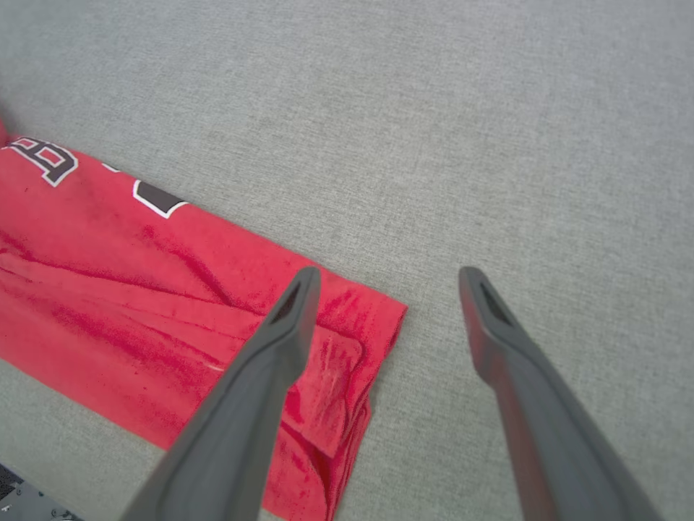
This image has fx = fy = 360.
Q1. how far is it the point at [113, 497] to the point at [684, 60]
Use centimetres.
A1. Around 45.5 cm.

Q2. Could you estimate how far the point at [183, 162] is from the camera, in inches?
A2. Around 9.6 in.

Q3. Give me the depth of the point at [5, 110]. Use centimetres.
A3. Around 30.0 cm.

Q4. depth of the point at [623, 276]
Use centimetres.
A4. Around 17.4 cm.

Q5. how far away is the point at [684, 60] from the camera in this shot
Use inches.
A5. Around 8.3 in.

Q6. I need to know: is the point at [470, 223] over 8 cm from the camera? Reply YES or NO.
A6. YES.

